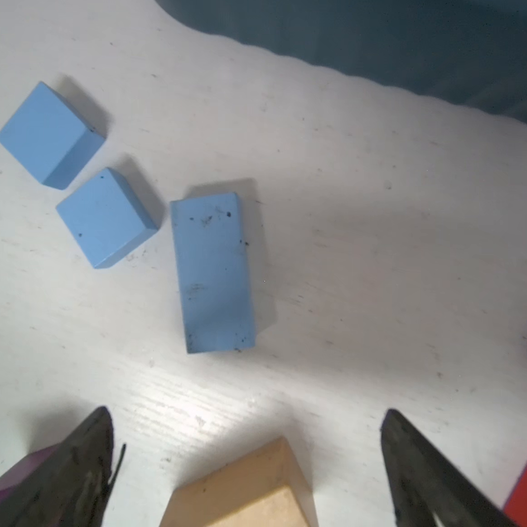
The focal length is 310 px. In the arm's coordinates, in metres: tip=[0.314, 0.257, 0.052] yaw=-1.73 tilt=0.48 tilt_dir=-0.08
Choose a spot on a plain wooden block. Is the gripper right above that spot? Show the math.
Plain wooden block: pixel (257, 491)
Spot straight below the gripper: (254, 374)
Gap right in the image ~ 0.002 m
Gap up in the image ~ -0.031 m
Image right, in the arm's axes = (cos(yaw), sin(yaw)) = (cos(-1.73), sin(-1.73)) = (-0.159, -0.987)
Image up, in the arm's axes = (-sin(yaw), cos(yaw)) = (0.987, -0.159)
Move = gap right * image right + gap up * image up = 0.002 * (-0.159, -0.987) + (-0.031) * (0.987, -0.159) = (-0.031, 0.003) m
New position = tip + move = (0.314, 0.257) + (-0.031, 0.003) = (0.283, 0.260) m
Length of the move = sqrt((-0.031)**2 + 0.003**2) = 0.031 m
Lined up (within 0.02 m)? 0.031 >= 0.02, so no
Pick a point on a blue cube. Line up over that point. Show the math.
Blue cube: pixel (45, 135)
Spot straight below the gripper: (254, 374)
Gap right in the image ~ -0.088 m
Gap up in the image ~ 0.097 m
Image right, in the arm's axes = (cos(yaw), sin(yaw)) = (cos(-1.73), sin(-1.73)) = (-0.159, -0.987)
Image up, in the arm's axes = (-sin(yaw), cos(yaw)) = (0.987, -0.159)
Move = gap right * image right + gap up * image up = -0.088 * (-0.159, -0.987) + 0.097 * (0.987, -0.159) = (0.110, 0.071) m
New position = tip + move = (0.314, 0.257) + (0.110, 0.071) = (0.424, 0.328) m
Length of the move = sqrt(0.110**2 + 0.071**2) = 0.131 m
Lined up already (within 0.02 m)? 0.131 >= 0.02, so no
